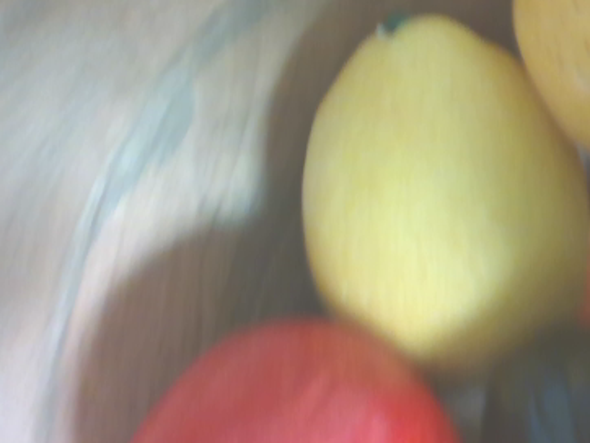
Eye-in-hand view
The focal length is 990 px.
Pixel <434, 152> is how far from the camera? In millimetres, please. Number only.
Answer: 205
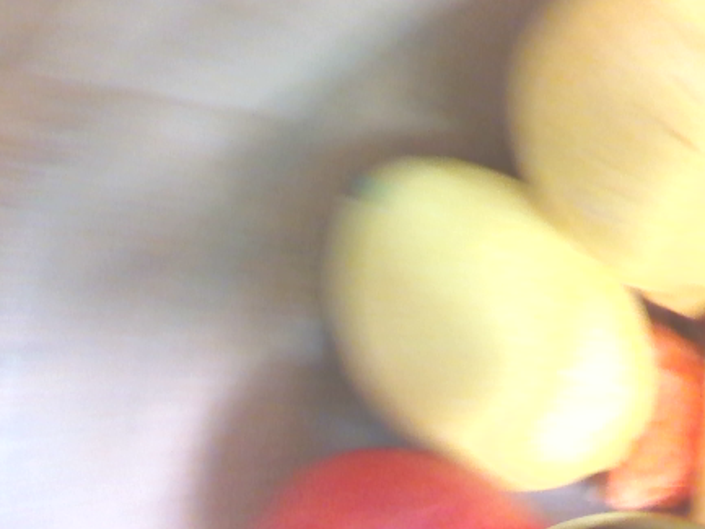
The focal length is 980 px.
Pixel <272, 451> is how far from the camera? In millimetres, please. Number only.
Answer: 272
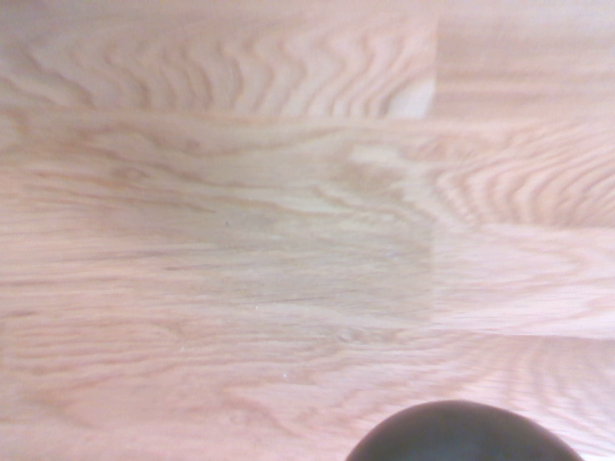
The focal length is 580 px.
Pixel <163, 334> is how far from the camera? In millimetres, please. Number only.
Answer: 270
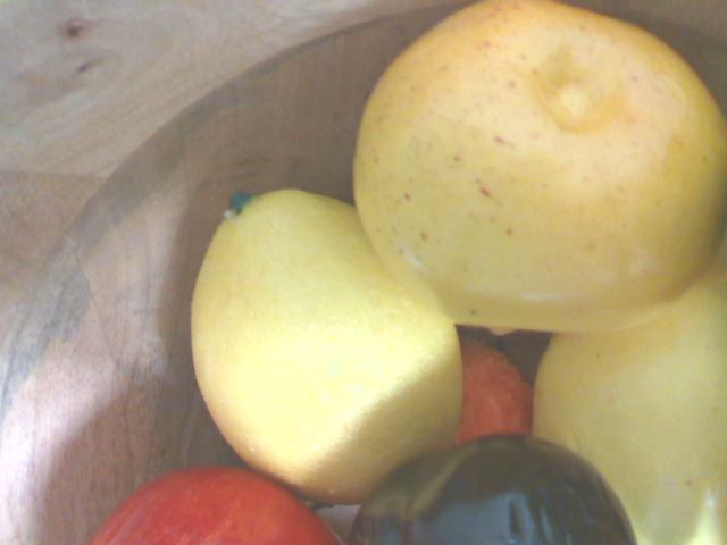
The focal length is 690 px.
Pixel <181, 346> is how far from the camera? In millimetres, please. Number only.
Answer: 194
